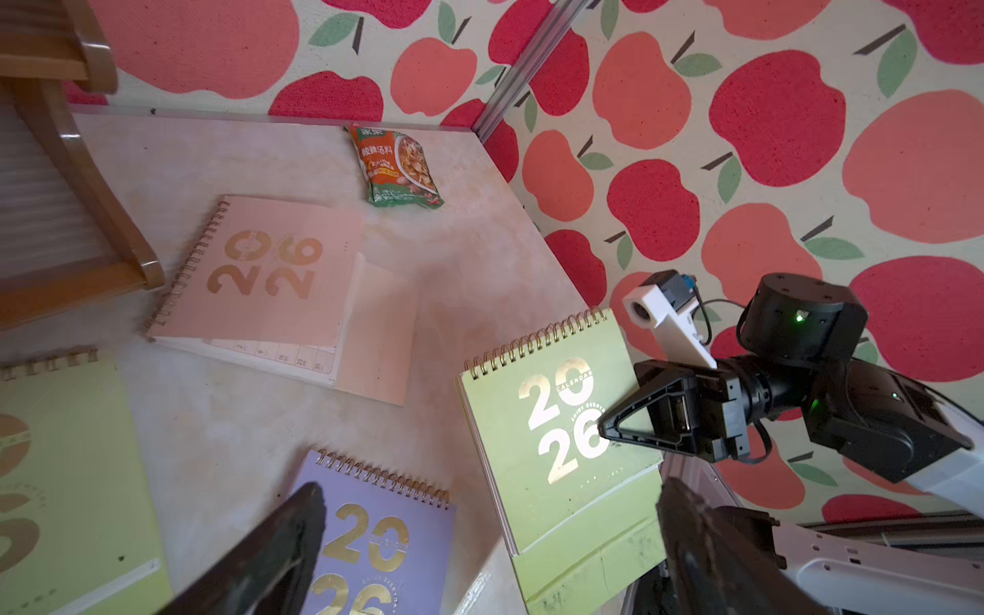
**Distance between end-effector fingertips and the lilac calendar near (381, 569)? (in millimeters) A rough figure will do. Just the number.**
263

